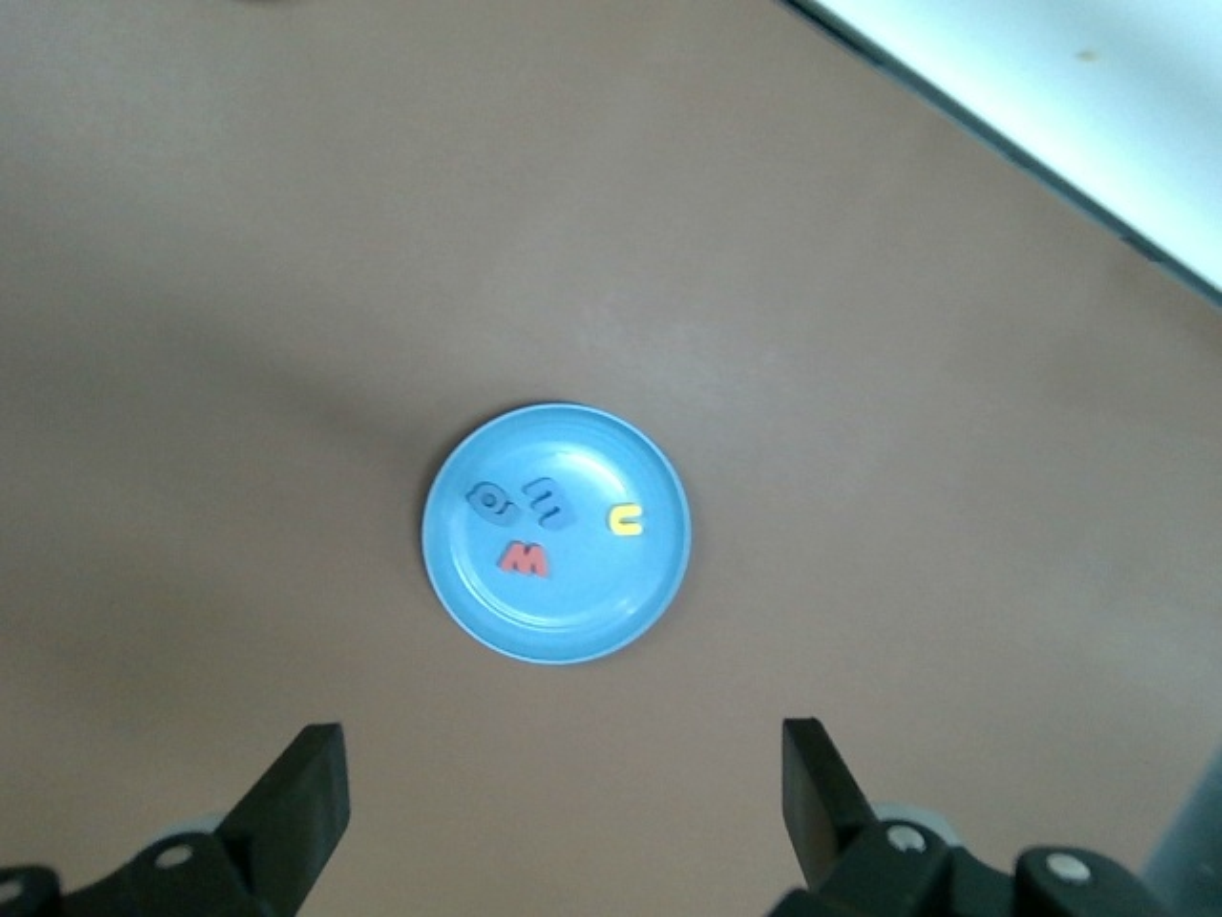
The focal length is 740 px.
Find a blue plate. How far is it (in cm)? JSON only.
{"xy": [558, 520], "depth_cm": 56.2}
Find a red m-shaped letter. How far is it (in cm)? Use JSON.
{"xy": [524, 558], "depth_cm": 56.3}
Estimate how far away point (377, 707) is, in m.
0.57
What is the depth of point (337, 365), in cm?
53.9
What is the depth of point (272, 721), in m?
0.57
